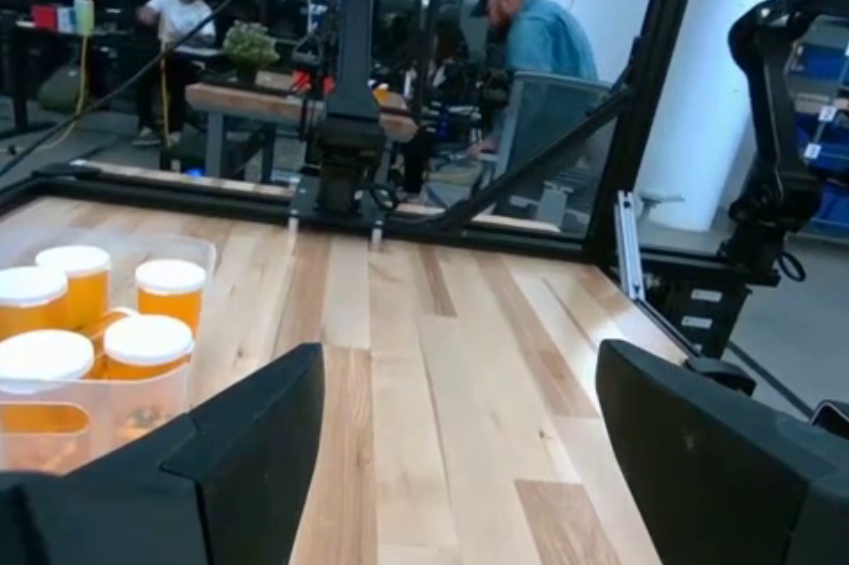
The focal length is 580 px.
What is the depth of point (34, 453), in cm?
26.4
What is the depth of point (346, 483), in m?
0.34
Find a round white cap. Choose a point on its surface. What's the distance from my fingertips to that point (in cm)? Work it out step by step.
Where the fingertips would meet: pixel (468, 369), depth ≈ 11.0 cm
Round white cap: pixel (150, 341), depth ≈ 29.4 cm
Ahead = object depth − fingertip depth = 29.4 − 11.0 = 18.4 cm
Right of the fingertips ≈ -14.5 cm
Down from the fingertips ≈ 1.8 cm
Distance = √(ahead² + right² + down²) = √(18.4² + (-14.5)² + 1.8²) = 23.5 cm
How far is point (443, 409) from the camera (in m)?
0.43
